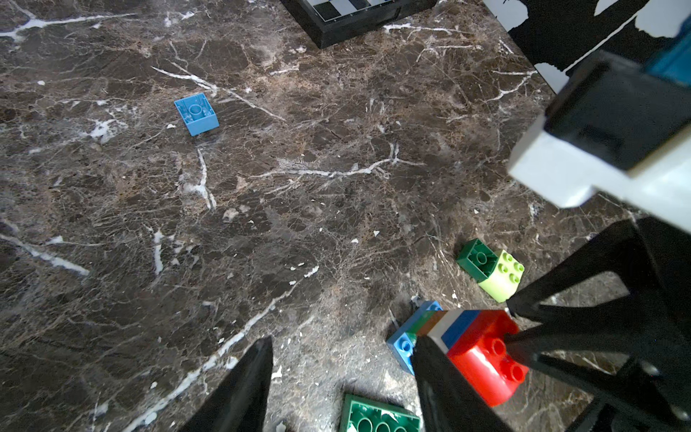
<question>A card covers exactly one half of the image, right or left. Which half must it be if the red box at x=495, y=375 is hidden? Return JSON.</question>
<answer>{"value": "right"}</answer>
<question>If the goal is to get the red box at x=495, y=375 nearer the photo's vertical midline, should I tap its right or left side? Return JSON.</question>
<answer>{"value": "right"}</answer>
